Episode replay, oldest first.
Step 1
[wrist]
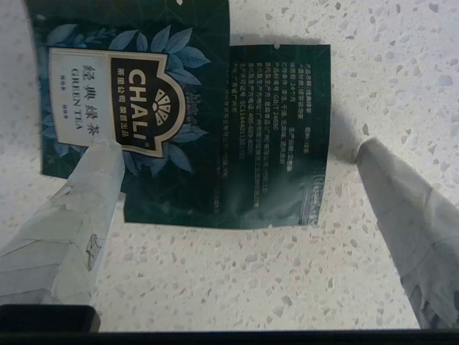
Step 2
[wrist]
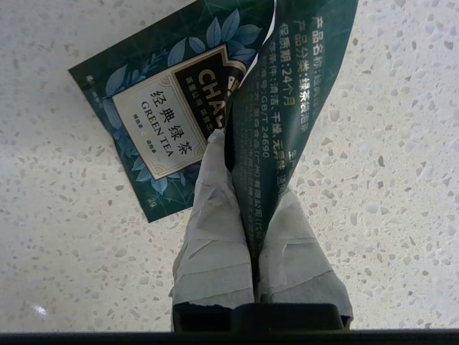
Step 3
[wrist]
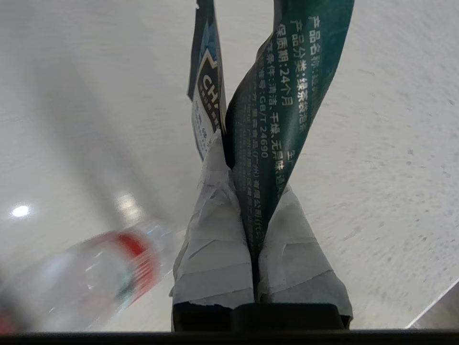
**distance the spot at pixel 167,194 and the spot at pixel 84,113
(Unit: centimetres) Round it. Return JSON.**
{"result_cm": 14}

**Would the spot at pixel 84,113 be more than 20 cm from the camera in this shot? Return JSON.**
{"result": true}

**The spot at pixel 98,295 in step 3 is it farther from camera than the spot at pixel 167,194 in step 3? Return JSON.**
{"result": false}

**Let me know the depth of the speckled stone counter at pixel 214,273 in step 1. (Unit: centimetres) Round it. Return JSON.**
{"result_cm": 14}

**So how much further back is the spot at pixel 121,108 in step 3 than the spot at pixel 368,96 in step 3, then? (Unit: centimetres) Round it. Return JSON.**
{"result_cm": 6}

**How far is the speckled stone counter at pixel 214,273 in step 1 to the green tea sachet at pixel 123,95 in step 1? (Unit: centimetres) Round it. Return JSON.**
{"result_cm": 8}

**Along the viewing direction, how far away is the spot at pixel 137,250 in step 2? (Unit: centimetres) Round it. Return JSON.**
{"result_cm": 14}

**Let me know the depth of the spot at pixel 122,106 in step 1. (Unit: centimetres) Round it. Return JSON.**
{"result_cm": 12}

